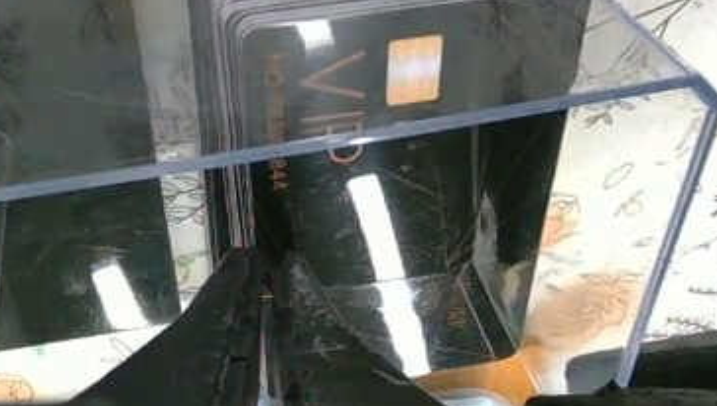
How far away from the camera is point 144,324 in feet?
0.639

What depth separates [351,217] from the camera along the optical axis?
0.154 m

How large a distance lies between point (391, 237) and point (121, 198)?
5.6 cm

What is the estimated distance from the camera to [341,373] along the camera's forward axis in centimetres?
9.1

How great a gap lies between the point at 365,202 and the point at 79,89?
57 mm

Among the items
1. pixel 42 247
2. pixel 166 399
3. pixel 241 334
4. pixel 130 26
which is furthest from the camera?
pixel 42 247

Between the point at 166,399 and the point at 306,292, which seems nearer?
the point at 166,399

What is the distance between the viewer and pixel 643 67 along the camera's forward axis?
0.399 ft

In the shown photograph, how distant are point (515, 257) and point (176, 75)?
0.082 meters

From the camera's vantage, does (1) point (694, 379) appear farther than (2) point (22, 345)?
No

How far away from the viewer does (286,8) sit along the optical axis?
0.128 meters

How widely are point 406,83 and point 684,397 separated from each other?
0.221 feet

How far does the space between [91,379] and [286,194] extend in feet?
0.297

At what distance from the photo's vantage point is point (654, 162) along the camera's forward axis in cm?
20.8

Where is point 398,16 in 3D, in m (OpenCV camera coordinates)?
(0.006, -0.028, 0.128)

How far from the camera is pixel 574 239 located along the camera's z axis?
21.8cm

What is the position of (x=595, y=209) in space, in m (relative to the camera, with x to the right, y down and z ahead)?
(0.057, 0.001, 0.213)

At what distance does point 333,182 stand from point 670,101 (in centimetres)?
9.1

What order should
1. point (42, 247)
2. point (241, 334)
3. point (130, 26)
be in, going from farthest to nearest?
point (42, 247) → point (130, 26) → point (241, 334)

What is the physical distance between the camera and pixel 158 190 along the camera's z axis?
171 millimetres

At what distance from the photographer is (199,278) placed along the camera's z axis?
0.191m

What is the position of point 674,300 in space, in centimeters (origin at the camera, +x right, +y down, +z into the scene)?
(8.7, 2.7, 24.5)

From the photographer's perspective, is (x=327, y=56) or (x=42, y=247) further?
(x=42, y=247)
